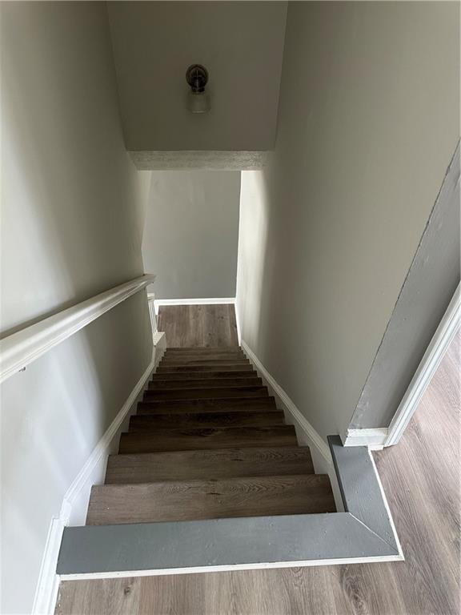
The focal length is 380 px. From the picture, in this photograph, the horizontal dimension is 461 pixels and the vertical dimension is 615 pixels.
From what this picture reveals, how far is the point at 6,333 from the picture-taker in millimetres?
918

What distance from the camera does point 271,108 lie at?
242 cm

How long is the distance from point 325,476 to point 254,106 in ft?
7.09

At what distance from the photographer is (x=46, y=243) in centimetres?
116

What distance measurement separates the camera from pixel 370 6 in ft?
3.35

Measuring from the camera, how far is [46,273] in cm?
115

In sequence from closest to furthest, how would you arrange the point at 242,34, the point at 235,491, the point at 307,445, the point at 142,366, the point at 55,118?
the point at 55,118 < the point at 235,491 < the point at 307,445 < the point at 242,34 < the point at 142,366

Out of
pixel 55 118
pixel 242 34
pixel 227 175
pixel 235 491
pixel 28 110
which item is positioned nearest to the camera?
pixel 28 110

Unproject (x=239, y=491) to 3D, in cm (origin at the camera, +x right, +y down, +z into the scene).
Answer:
(4, 72, 149)

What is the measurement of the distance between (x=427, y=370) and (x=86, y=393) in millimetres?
1244

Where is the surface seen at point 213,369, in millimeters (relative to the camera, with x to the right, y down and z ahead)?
(-172, 619, 3785)

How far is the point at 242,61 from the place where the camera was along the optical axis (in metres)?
2.25

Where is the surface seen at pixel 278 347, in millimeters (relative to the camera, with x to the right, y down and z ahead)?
(325, 266, 2545)

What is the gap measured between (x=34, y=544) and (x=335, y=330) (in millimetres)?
1162

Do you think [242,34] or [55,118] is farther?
[242,34]

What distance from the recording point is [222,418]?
7.39 feet

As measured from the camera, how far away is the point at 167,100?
2348mm

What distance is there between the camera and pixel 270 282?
2.78 metres

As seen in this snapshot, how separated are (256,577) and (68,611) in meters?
0.57

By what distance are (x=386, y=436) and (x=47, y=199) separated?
1.44 meters

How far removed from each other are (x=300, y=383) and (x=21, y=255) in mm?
1447

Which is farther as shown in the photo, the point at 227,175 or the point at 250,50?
the point at 227,175

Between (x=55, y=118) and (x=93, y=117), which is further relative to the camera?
(x=93, y=117)
